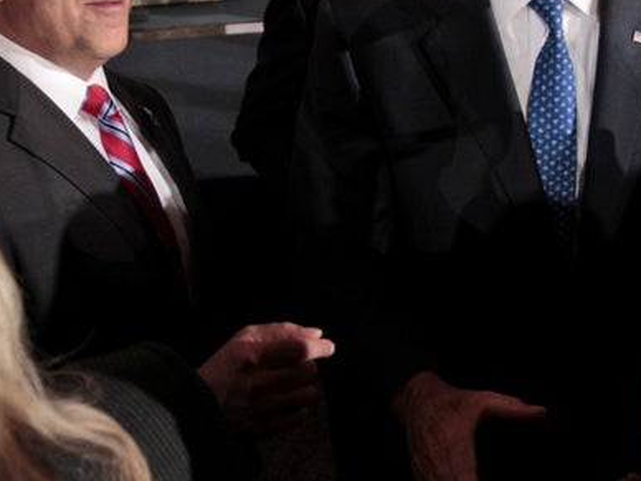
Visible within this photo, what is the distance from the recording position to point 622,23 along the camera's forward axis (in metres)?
1.51

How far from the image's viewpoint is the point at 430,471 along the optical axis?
1.40 meters

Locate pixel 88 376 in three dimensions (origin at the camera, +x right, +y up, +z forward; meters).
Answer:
(-0.22, -0.13, 1.03)

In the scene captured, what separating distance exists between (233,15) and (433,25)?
6068 mm

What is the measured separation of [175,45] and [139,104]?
3959mm

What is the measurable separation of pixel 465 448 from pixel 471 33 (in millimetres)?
632

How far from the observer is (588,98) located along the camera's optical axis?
1.55 m

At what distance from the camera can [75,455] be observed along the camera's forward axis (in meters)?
0.93

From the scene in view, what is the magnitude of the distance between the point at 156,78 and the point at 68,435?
169 inches

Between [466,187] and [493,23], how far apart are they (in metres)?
0.26

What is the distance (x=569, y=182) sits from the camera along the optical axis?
5.01 ft

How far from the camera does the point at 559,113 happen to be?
1.52m

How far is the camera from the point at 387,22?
1.56 meters

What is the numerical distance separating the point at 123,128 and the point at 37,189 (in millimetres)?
262

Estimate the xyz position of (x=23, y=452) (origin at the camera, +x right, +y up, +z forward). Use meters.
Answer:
(-0.25, -0.18, 0.90)

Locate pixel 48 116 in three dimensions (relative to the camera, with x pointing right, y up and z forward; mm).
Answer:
(-442, 208, 1751)

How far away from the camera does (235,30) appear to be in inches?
244

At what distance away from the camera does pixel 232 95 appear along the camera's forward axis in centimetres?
470
